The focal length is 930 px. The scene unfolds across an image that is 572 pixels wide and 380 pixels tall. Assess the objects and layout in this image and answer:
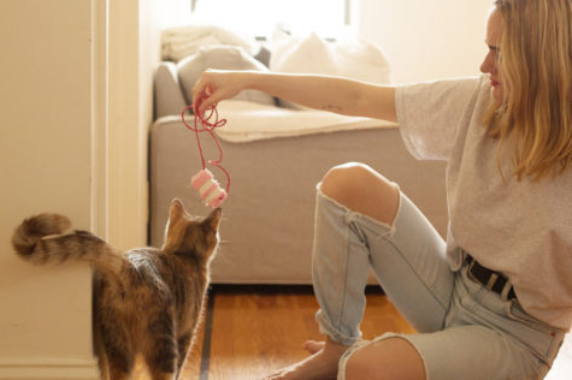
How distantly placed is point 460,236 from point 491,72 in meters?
0.31

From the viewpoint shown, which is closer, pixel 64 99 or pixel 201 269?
pixel 64 99

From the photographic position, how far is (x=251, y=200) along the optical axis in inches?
115

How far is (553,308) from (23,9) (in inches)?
42.1

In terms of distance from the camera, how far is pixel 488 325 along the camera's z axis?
1.76 meters

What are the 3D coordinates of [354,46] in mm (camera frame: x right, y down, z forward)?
(253, -530, 3428)

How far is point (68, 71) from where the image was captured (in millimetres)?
1538

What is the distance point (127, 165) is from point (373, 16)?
2.35 metres

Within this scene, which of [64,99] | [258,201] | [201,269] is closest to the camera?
[64,99]

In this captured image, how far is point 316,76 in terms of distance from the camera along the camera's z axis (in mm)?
1791

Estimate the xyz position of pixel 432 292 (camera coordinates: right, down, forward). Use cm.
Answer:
(29, 20, 183)

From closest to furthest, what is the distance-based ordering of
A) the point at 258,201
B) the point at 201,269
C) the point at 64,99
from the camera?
the point at 64,99, the point at 201,269, the point at 258,201

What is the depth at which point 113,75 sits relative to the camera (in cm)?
279

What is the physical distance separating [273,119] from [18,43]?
4.64ft

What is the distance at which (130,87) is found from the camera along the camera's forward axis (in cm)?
281

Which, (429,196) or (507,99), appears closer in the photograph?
(507,99)

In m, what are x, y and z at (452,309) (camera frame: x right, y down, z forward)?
(0.33, 0.24, 1.83)

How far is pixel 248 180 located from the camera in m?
2.90

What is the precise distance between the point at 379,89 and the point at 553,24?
350 mm

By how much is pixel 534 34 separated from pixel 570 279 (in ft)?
1.49

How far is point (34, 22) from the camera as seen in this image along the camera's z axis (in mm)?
1528

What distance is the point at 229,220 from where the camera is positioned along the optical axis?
291cm
